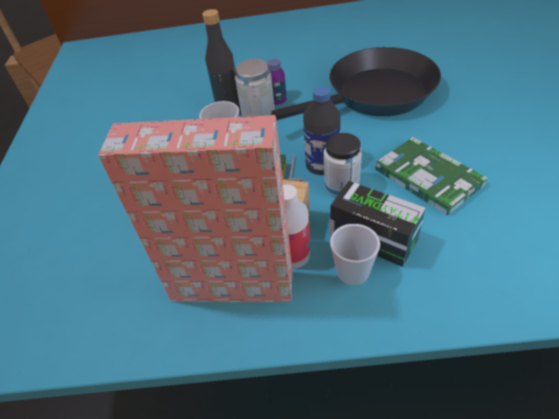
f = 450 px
[request] What's the 3D distance the point at [91, 24] to the cup at [354, 248]? No need to be exact.
[reply] 112 centimeters
[request] How much is the distance from the point at [336, 160] to the point at [410, 263]? No need to be exact.
[reply] 21 centimeters
[request] What's the depth to the cup at [354, 248]? No need to be exact.
[reply] 71 centimeters
[request] Estimate the extra distance from the camera to the jar at [254, 88] compared with the point at [209, 258]. No need to be exact.
[reply] 32 centimeters
[request] Is the bottle at [319, 128] at a shallower depth than the point at [368, 99]? (Y/N)
[reply] Y
